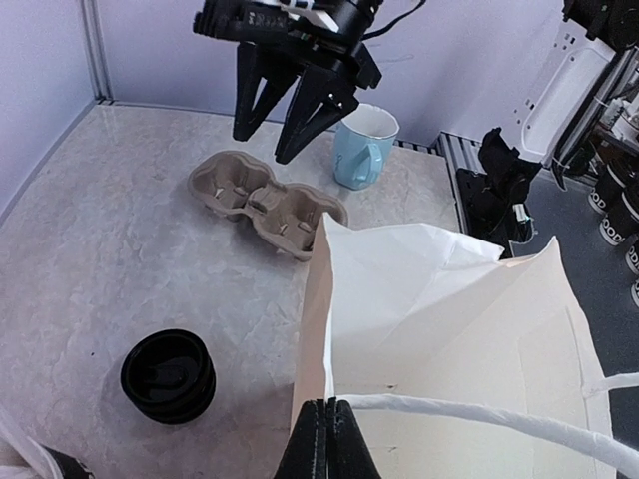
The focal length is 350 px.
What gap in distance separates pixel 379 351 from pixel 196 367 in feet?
0.560

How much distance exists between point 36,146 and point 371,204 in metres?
0.600

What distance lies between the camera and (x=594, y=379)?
0.168 m

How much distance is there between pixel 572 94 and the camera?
31.8 centimetres

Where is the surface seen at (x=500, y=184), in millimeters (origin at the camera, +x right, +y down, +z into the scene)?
(247, -77, 437)

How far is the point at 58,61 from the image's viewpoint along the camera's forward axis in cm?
46.4

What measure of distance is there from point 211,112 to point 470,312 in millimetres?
578

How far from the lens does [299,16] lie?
0.196m

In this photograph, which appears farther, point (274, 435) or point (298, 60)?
point (274, 435)

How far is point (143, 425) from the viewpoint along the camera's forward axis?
290mm

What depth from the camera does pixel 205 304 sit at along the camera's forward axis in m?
0.384

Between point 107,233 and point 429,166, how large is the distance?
20.90 inches

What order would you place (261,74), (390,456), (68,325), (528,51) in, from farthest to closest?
(528,51) > (68,325) > (390,456) > (261,74)

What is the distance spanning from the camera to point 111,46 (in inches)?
21.95

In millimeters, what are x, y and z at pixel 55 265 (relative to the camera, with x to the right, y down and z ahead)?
(-349, 34, 372)

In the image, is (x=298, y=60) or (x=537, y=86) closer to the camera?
(x=298, y=60)

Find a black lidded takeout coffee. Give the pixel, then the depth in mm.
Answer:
(168, 376), 296 mm

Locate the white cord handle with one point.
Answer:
(479,419)

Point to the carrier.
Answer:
(265,200)

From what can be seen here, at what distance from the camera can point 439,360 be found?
10.91 inches
